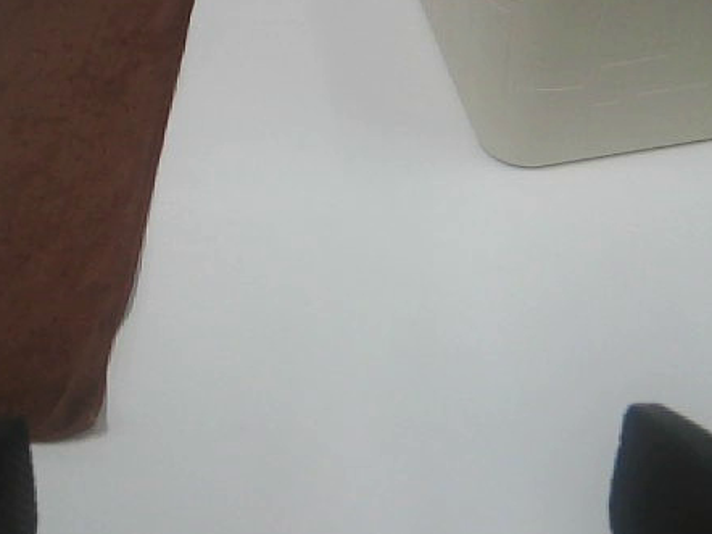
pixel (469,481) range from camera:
0.370 meters
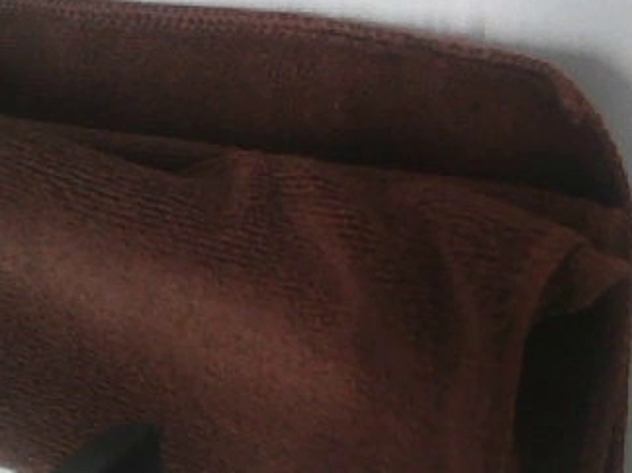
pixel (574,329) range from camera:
0.166 meters
